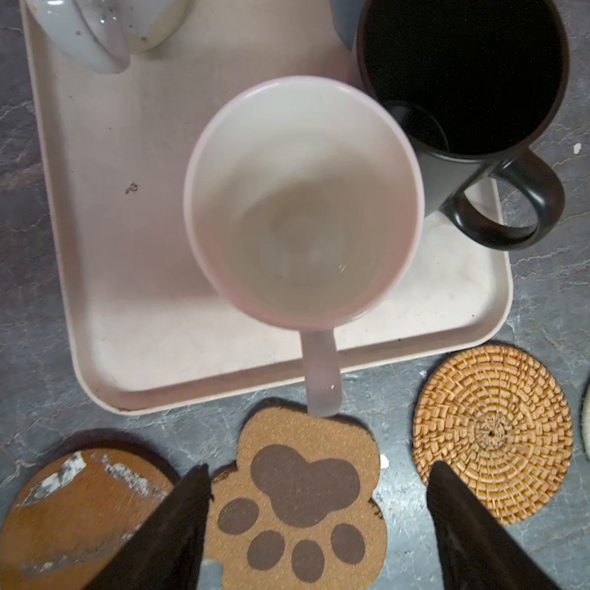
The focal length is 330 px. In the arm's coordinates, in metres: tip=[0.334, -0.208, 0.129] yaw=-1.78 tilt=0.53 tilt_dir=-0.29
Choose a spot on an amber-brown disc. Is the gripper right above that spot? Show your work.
Amber-brown disc: at (80, 516)
Spot straight below the gripper: (305, 389)
Gap right in the picture ≈ -0.132 m
Gap up in the picture ≈ -0.064 m
Picture right, in the arm's axes = (cos(yaw), sin(yaw)) = (cos(-1.78), sin(-1.78)) = (-0.208, -0.978)
Picture up, in the arm's axes = (-sin(yaw), cos(yaw)) = (0.978, -0.208)
Move = gap right * picture right + gap up * picture up = -0.132 * (-0.208, -0.978) + (-0.064) * (0.978, -0.208) = (-0.035, 0.142) m
Target = tip + move = (0.334, -0.208) + (-0.035, 0.142) = (0.299, -0.066) m
Distance to move = sqrt((-0.035)^2 + 0.142^2) = 0.146 m
Lined up (within 0.02 m)? 0.146 >= 0.02, so no
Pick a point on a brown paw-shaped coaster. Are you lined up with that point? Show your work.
Brown paw-shaped coaster: at (299, 501)
Spot straight below the gripper: (305, 389)
Gap right in the picture ≈ -0.004 m
Gap up in the picture ≈ -0.062 m
Picture right, in the arm's axes = (cos(yaw), sin(yaw)) = (cos(-1.78), sin(-1.78)) = (-0.208, -0.978)
Picture up, in the arm's axes = (-sin(yaw), cos(yaw)) = (0.978, -0.208)
Move = gap right * picture right + gap up * picture up = -0.004 * (-0.208, -0.978) + (-0.062) * (0.978, -0.208) = (-0.060, 0.017) m
Target = tip + move = (0.334, -0.208) + (-0.060, 0.017) = (0.274, -0.191) m
Distance to move = sqrt((-0.060)^2 + 0.017^2) = 0.062 m
Lined up (within 0.02 m)? 0.062 >= 0.02, so no
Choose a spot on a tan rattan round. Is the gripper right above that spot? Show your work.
Tan rattan round: at (490, 434)
Spot straight below the gripper: (305, 389)
Gap right in the picture ≈ 0.120 m
Gap up in the picture ≈ -0.028 m
Picture right, in the arm's axes = (cos(yaw), sin(yaw)) = (cos(-1.78), sin(-1.78)) = (-0.208, -0.978)
Picture up, in the arm's axes = (-sin(yaw), cos(yaw)) = (0.978, -0.208)
Move = gap right * picture right + gap up * picture up = 0.120 * (-0.208, -0.978) + (-0.028) * (0.978, -0.208) = (-0.052, -0.112) m
Target = tip + move = (0.334, -0.208) + (-0.052, -0.112) = (0.282, -0.320) m
Distance to move = sqrt((-0.052)^2 + (-0.112)^2) = 0.123 m
Lined up (within 0.02 m)? 0.123 >= 0.02, so no
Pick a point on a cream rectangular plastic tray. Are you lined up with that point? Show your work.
Cream rectangular plastic tray: at (106, 286)
Spot straight below the gripper: (305, 389)
Gap right in the picture ≈ -0.124 m
Gap up in the picture ≈ 0.063 m
Picture right, in the arm's axes = (cos(yaw), sin(yaw)) = (cos(-1.78), sin(-1.78)) = (-0.208, -0.978)
Picture up, in the arm's axes = (-sin(yaw), cos(yaw)) = (0.978, -0.208)
Move = gap right * picture right + gap up * picture up = -0.124 * (-0.208, -0.978) + 0.063 * (0.978, -0.208) = (0.087, 0.108) m
Target = tip + move = (0.334, -0.208) + (0.087, 0.108) = (0.421, -0.100) m
Distance to move = sqrt(0.087^2 + 0.108^2) = 0.139 m
Lined up (within 0.02 m)? 0.139 >= 0.02, so no
